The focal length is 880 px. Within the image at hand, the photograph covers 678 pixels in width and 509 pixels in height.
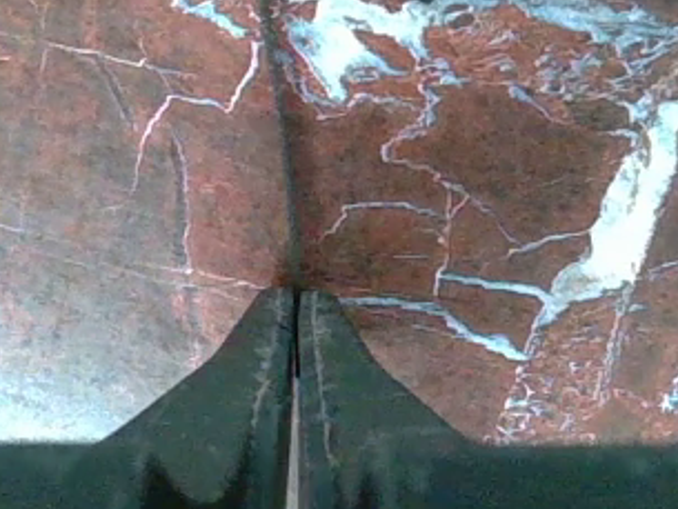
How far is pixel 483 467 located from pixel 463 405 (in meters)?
0.118

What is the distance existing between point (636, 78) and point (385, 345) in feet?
0.196

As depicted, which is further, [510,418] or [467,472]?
[510,418]

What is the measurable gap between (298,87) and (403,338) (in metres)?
0.047

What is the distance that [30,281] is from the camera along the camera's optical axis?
14.9 centimetres

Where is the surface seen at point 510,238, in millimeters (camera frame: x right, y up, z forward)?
(28, 3, 146)

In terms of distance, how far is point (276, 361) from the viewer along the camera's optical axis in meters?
0.113

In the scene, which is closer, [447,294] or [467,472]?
[467,472]

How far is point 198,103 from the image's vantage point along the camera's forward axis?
0.139 metres

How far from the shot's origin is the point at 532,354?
152 millimetres

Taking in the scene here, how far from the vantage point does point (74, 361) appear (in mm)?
154

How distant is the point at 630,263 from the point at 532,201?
0.065ft

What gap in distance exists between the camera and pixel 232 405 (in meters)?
0.095

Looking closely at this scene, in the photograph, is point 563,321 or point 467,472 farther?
point 563,321

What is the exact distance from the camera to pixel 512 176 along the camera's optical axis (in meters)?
0.142

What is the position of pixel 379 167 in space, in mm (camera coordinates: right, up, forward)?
(6, 14, 142)

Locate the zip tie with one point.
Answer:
[283, 147]

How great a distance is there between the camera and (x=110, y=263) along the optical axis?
14.8cm
